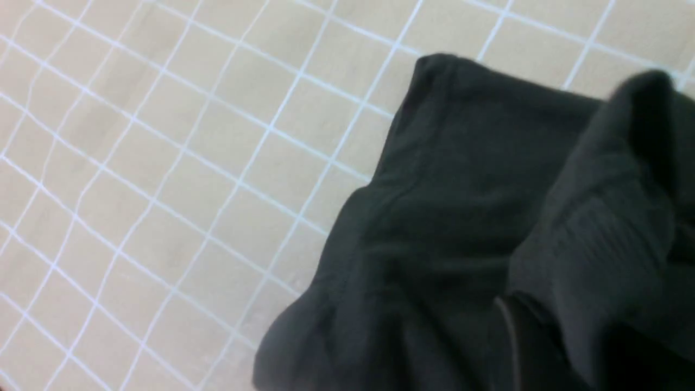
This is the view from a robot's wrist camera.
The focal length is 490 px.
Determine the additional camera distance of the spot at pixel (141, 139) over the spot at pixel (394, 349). 12.2 cm
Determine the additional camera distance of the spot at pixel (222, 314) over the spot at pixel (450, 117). 3.8 cm
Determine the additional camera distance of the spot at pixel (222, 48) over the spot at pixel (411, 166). 7.3 cm
